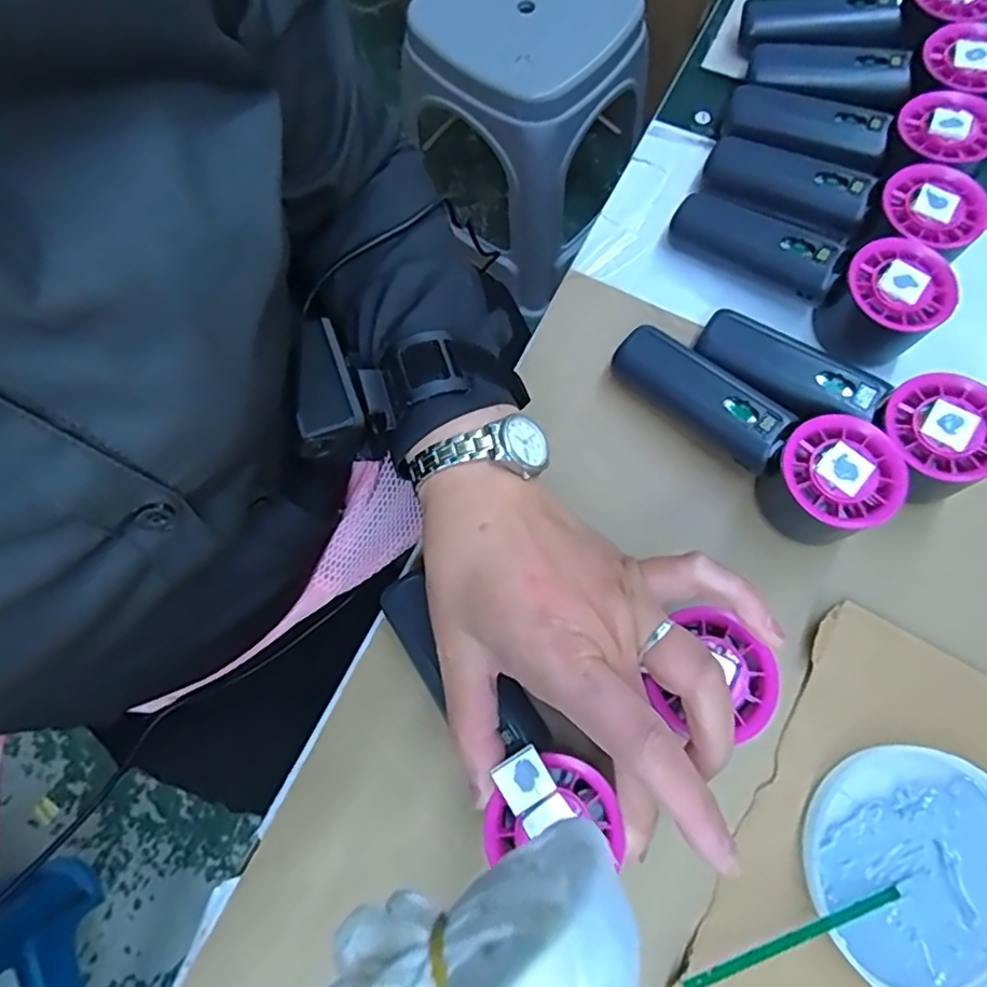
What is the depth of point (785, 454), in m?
0.32
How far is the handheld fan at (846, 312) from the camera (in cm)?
38.1
